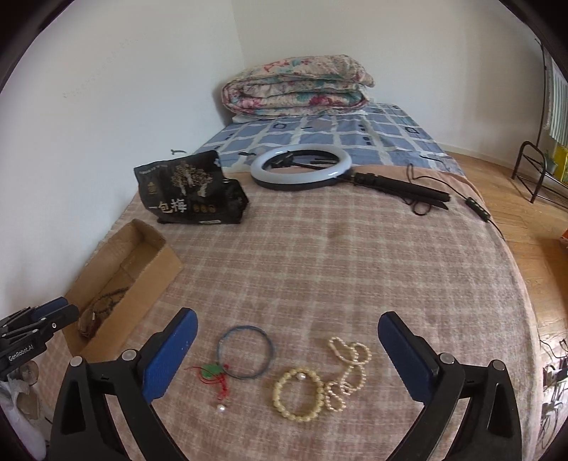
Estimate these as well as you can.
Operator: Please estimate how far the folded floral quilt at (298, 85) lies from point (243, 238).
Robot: Just about 89.1 centimetres.
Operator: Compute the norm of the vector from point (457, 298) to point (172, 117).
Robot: My estimate is 99.7 centimetres.
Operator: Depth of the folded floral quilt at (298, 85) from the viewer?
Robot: Somewhere near 83.0 centimetres.
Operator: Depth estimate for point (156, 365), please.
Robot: 6.3 centimetres or so.
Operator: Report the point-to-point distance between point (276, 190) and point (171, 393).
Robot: Approximately 41.9 centimetres.
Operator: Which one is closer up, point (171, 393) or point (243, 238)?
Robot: Point (171, 393).
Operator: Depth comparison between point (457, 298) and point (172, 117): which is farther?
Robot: It would be point (172, 117).
